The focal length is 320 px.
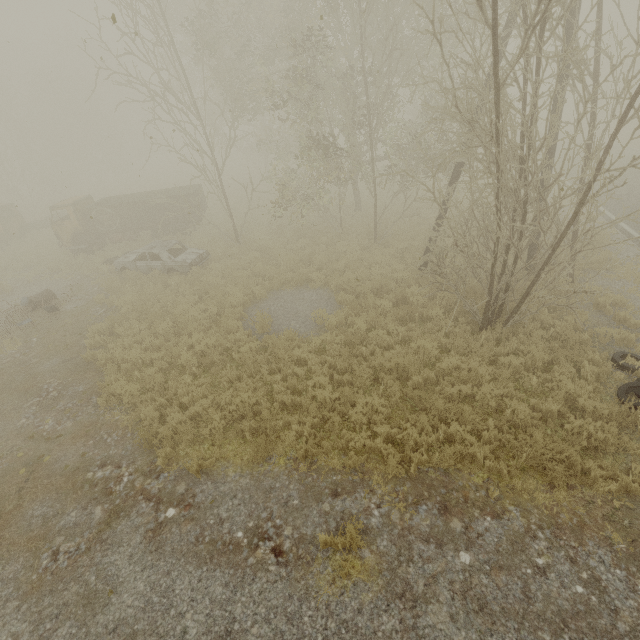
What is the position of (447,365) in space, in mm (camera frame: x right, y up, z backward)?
(3002, -1071, -7535)

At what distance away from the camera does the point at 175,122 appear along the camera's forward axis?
44.7 feet

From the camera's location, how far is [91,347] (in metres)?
10.6

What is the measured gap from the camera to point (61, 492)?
6.40 m

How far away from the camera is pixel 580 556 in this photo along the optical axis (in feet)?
15.3

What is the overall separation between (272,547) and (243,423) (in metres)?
2.38

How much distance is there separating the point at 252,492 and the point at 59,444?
499 centimetres

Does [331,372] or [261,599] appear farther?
[331,372]

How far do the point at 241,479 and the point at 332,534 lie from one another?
7.10 feet

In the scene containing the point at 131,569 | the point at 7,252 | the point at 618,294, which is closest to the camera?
the point at 131,569

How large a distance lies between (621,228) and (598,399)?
36.7 ft

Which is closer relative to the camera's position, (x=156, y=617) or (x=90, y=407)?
(x=156, y=617)

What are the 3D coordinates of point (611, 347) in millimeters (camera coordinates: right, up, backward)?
(7145, -674, -7844)

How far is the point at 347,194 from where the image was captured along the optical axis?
2308cm

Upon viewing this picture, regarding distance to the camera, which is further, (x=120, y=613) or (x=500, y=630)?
(x=120, y=613)

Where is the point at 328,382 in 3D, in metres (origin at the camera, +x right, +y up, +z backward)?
(0.22, -1.59, -8.14)

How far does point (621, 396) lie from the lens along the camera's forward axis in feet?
21.1

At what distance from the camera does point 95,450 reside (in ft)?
23.5

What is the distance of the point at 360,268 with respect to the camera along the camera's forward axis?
11.9 m

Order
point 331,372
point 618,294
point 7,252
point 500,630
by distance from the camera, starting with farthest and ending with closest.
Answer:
point 7,252 → point 618,294 → point 331,372 → point 500,630

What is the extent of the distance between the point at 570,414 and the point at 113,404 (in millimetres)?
10517
